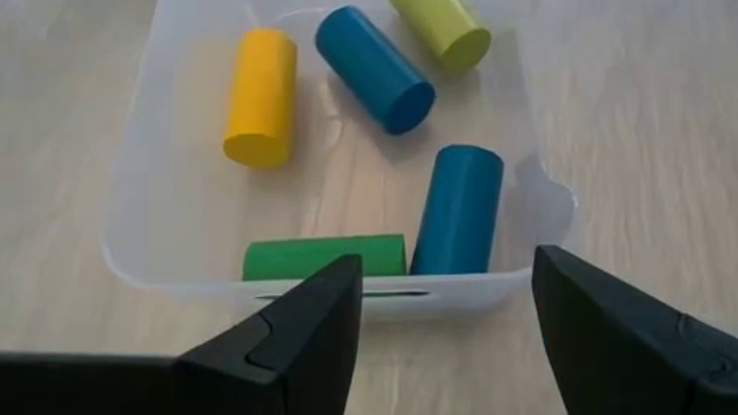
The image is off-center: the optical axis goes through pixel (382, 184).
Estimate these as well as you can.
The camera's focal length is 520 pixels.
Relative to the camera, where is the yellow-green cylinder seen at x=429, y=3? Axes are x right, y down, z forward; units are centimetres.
2.2, -8.5, 24.3
